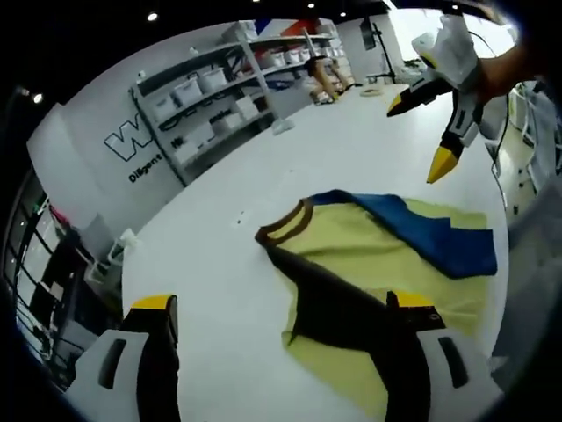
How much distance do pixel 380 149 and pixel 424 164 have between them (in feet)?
0.503

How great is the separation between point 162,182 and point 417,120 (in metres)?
2.652

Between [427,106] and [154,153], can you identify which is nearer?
[427,106]

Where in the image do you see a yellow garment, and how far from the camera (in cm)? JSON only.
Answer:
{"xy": [370, 251], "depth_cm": 26.7}

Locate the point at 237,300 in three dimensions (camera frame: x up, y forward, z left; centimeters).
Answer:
(-15.7, 29.2, 8.2)

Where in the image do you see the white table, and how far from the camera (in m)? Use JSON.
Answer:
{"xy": [219, 265], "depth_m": 0.372}

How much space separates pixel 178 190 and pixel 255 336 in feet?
8.210

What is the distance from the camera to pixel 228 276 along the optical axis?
340 mm

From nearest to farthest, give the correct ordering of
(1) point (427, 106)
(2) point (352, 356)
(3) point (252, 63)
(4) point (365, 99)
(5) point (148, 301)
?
(5) point (148, 301)
(2) point (352, 356)
(1) point (427, 106)
(4) point (365, 99)
(3) point (252, 63)

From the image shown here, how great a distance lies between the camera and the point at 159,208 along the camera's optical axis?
210.2 centimetres

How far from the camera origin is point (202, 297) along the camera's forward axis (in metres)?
0.320

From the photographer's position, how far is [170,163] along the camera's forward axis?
2.109 m

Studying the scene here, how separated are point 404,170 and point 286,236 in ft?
1.062

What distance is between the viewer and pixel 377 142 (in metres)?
0.517

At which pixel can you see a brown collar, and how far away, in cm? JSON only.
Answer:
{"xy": [281, 227], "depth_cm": 38.3}

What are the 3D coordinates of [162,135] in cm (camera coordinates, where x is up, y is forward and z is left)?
(76.1, 150.2, 125.8)

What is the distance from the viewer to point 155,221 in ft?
2.366

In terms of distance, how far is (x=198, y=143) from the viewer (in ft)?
6.537

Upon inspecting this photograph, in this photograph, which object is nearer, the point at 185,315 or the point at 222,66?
the point at 185,315

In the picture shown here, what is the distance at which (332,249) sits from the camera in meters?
0.291
